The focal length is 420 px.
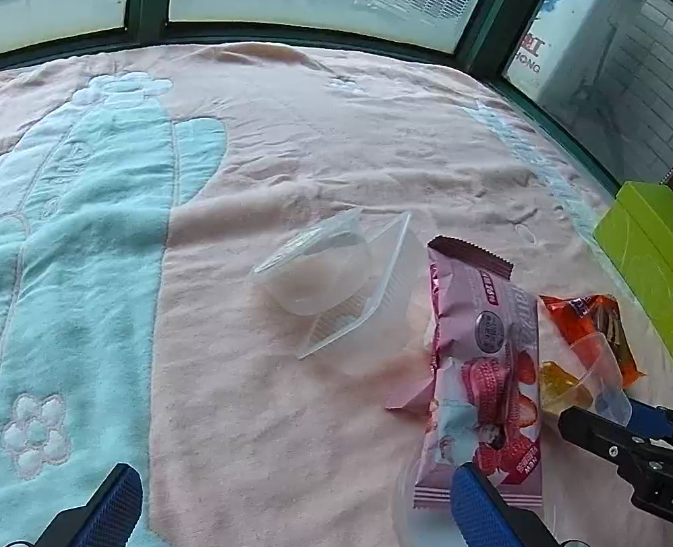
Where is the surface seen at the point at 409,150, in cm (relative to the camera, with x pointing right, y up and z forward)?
(7.3, 12.3, 39.5)

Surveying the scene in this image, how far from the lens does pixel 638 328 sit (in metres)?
0.341

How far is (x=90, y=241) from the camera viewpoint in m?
0.213

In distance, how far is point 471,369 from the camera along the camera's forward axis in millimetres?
178

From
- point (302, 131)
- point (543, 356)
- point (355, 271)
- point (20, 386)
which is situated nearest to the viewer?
point (20, 386)

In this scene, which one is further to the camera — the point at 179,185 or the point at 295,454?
the point at 179,185

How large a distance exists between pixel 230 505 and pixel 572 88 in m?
1.168

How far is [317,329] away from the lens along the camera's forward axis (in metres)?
0.218

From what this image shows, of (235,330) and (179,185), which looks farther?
(179,185)

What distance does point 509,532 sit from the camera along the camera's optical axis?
72 mm

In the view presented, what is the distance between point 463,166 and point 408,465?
12.58 inches

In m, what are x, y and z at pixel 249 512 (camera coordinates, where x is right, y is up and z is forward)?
(-0.035, -0.096, 0.146)

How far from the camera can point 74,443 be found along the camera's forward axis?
14.1 cm

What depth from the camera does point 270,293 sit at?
0.226 meters

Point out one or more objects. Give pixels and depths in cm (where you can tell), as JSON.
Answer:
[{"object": "cup", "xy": [577, 381], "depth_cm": 22.1}, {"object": "pink wrapper", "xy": [482, 381], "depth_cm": 17.5}, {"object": "clear plastic tray", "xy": [340, 295]}]

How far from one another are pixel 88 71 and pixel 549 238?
1.678 ft

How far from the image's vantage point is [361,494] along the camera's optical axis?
0.165 metres

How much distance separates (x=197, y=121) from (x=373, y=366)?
258mm
